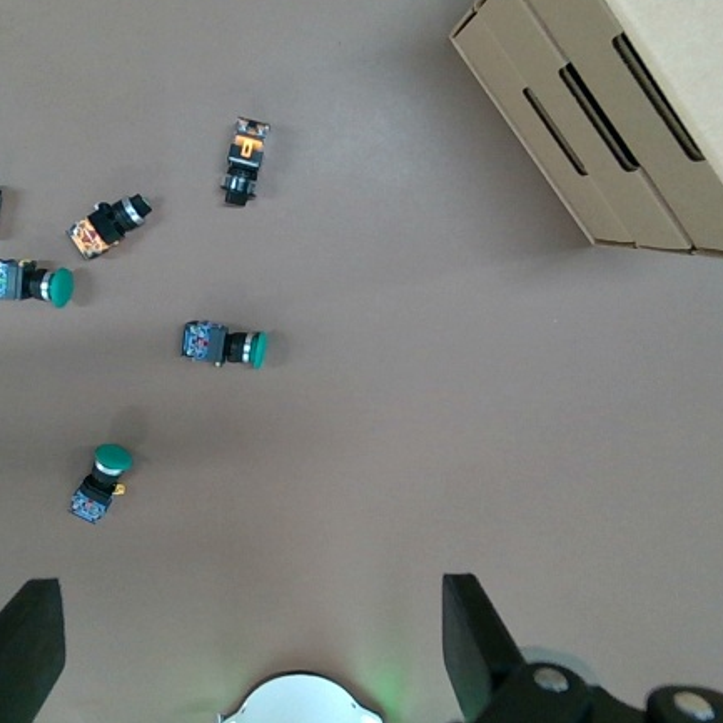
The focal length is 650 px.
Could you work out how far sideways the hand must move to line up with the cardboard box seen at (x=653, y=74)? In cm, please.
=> 21.6cm to the right
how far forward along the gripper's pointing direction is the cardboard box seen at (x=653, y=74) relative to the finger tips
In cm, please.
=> 22.1cm
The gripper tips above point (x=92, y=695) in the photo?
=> yes
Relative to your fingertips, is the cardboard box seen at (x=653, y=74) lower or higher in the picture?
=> higher
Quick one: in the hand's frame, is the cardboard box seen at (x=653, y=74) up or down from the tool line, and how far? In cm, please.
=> 19.3cm up
